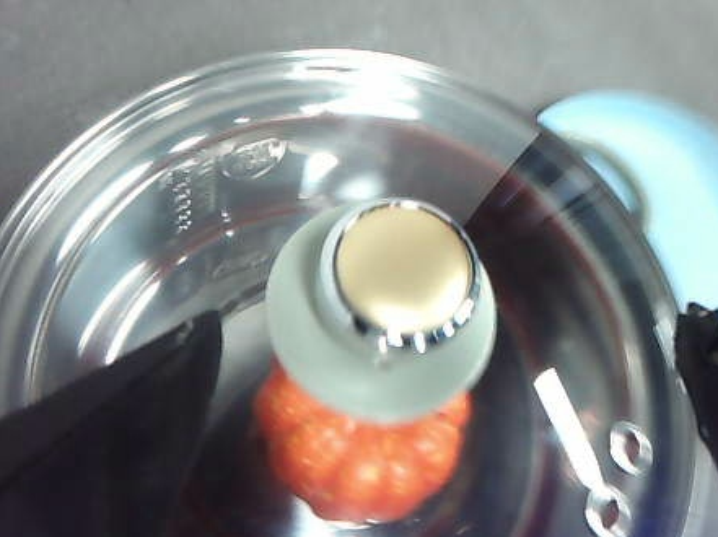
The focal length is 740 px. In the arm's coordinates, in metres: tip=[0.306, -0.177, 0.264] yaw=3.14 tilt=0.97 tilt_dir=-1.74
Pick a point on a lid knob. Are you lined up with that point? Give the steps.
Lid knob: pixel (393, 295)
Spot straight below the gripper: (344, 507)
Gap right in the image ≈ -0.001 m
Gap up in the image ≈ 0.035 m
Image right, in the arm's axes = (cos(yaw), sin(yaw)) = (cos(3.14), sin(3.14)) = (-1.000, 0.002)
Image up, in the arm's axes = (-sin(yaw), cos(yaw)) = (-0.002, -1.000)
Move = gap right * image right + gap up * image up = -0.001 * (-1.000, 0.002) + 0.035 * (-0.002, -1.000) = (0.001, -0.035) m
Goal = tip + move = (0.306, -0.177) + (0.001, -0.035) = (0.307, -0.212) m
Distance to move = sqrt(0.001^2 + (-0.035)^2) = 0.035 m
Lined up (within 0.02 m)? 0.035 >= 0.02, so no
